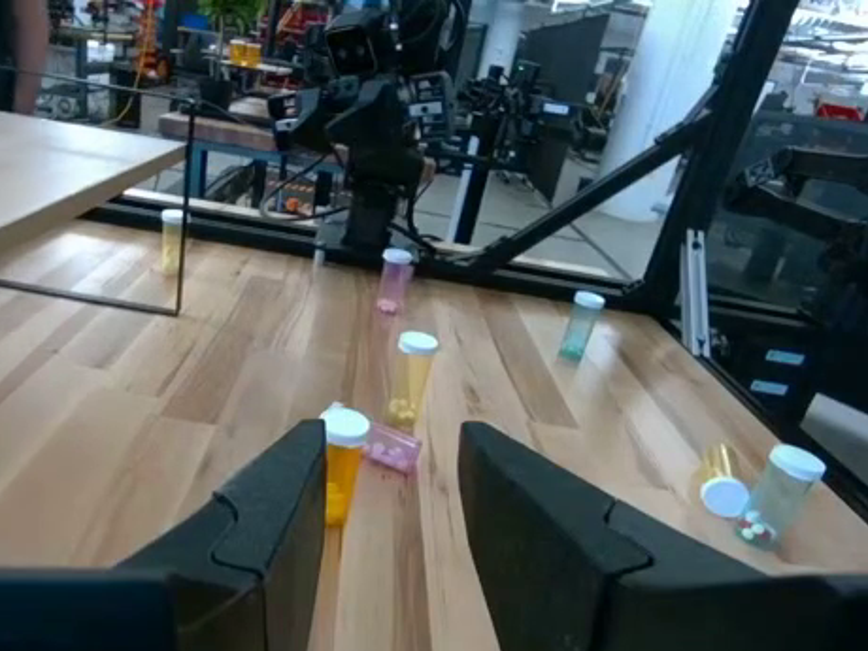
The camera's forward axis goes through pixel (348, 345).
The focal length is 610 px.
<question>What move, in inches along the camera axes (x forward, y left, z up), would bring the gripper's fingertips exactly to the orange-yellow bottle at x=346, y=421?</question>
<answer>(8.3, 0.4, -0.8)</answer>
